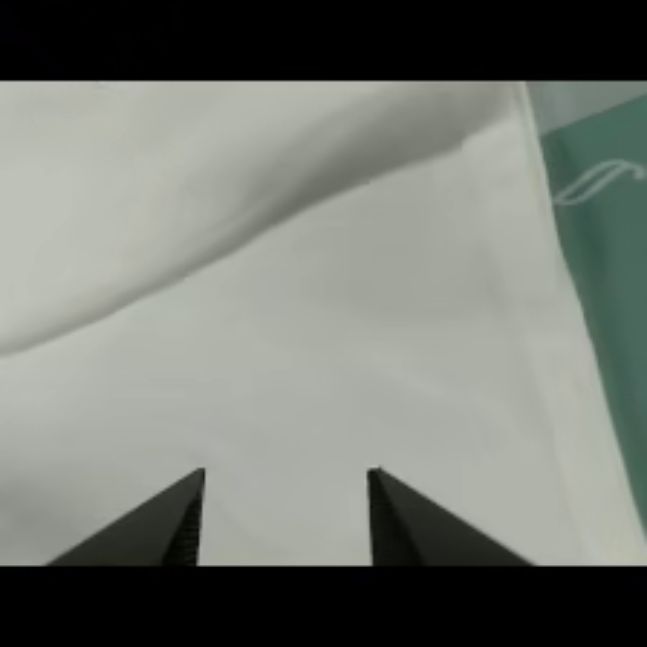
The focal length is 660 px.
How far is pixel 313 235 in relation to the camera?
10.86 inches

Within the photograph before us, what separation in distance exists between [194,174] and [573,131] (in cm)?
16.3

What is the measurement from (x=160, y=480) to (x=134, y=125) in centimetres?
18.7

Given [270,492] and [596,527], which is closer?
[596,527]

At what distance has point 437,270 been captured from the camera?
0.810 feet

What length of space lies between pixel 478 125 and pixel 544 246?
0.048 metres

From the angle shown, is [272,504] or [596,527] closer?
[596,527]

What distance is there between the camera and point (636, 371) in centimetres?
21.4

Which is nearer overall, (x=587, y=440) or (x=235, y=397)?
(x=587, y=440)

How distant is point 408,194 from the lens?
248 millimetres

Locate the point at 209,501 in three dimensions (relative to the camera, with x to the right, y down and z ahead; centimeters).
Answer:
(-3.7, 7.4, 34.6)

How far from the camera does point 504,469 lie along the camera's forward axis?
247 millimetres

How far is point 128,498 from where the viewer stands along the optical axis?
38.7cm

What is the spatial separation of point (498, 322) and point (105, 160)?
21.3cm

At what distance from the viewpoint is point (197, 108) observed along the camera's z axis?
0.970ft

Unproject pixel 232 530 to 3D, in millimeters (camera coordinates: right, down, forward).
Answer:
(-25, 88, 341)

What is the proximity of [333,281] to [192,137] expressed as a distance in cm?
9.7

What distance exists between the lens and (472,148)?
0.231m

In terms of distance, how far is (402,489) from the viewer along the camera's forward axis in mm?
177

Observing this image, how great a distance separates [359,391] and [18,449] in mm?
262

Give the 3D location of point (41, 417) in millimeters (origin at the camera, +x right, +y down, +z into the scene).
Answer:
(-150, 36, 417)
